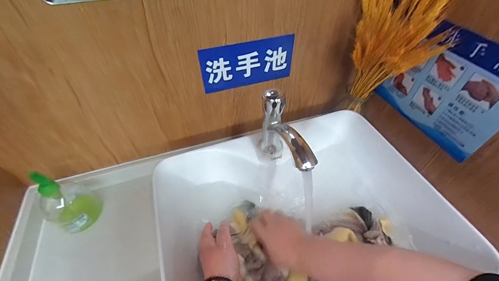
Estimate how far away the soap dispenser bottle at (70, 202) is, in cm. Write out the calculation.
Endpoints: (28, 174), (100, 216)
True size ≈ 16.8 cm
Size in the image = √((100 − 28)² + (216 − 174)²) = 83 px
Focal length ≈ 230 px
Distance from the camera = focal length × true size ÷ size in the image = 230 × 16.8 ÷ 83 = 46.6 cm
